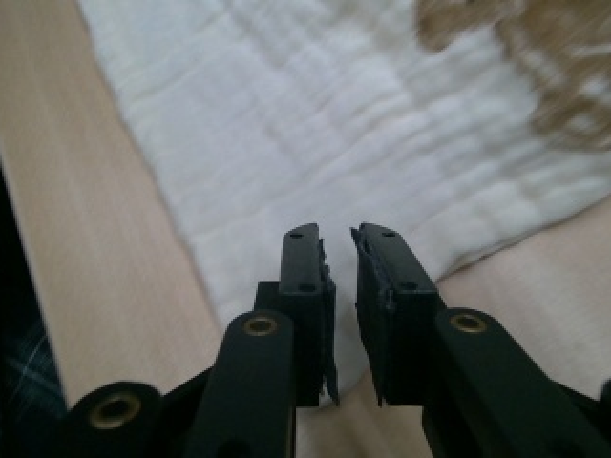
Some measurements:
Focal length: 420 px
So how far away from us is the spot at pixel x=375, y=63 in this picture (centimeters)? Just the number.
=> 15.8
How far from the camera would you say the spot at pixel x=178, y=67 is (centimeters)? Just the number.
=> 16.9
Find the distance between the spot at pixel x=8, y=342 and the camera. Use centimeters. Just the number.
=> 21.4
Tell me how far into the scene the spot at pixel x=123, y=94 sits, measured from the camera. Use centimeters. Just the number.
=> 16.6
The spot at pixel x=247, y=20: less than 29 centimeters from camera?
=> Yes.
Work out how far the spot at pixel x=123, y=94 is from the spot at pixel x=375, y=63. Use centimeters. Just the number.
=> 10.1
